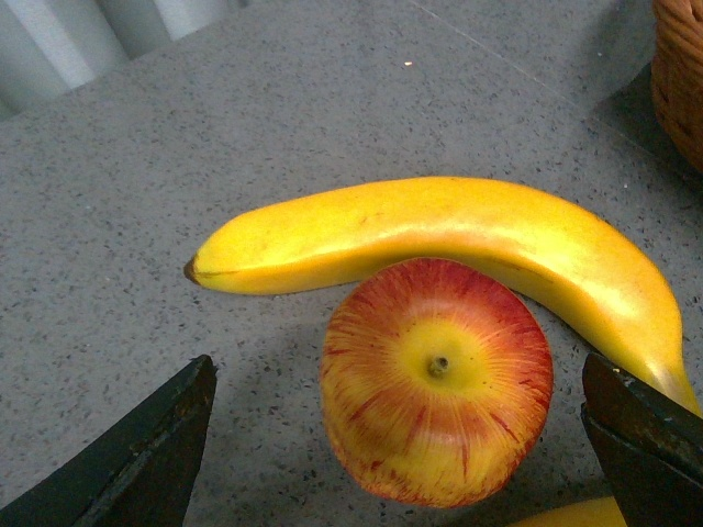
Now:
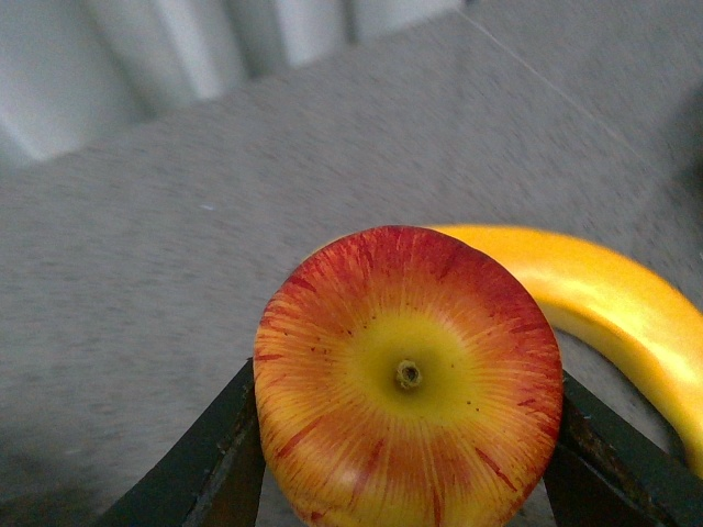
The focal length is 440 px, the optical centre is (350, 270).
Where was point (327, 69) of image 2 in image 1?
[214, 38]
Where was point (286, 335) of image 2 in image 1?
moved
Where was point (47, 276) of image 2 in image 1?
out of view
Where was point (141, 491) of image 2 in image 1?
on the gripper
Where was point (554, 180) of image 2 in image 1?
[468, 126]
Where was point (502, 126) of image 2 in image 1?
[408, 77]
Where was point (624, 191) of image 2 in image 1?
[541, 129]
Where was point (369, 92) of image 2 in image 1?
[262, 58]
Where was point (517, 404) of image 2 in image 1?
moved
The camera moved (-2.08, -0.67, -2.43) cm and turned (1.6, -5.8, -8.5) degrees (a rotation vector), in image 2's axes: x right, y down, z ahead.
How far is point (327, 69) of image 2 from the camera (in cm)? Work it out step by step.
In image 1: (214, 38)
Lens distortion: small
With the camera's turn undone = (214, 38) rotated by (-1.6, 5.8, 8.5) degrees = (296, 45)
Disparity in x = 296 − 327 = -31 px
Pixels from centre = 296 − 350 = -54 px
Depth = (focal length × move right − pixels from centre × move ahead) / disparity = (440 × (-2.08) − (-54) × (-2.43)) / (-31) = (-915.2 − 131.22) / (-31) = -1046.42 / (-31) = 33.8 cm
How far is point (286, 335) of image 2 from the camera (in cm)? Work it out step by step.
In image 1: it moved, so can't triangulate
Estimated depth ≈ 8.0 cm
